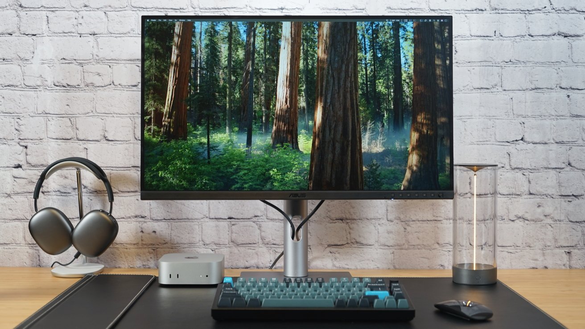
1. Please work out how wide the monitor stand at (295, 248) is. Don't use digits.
Twenty centimetres.
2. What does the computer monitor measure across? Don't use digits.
Fifty-nine centimetres.
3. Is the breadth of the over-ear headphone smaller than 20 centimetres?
Yes.
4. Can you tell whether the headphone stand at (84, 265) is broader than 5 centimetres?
Yes.
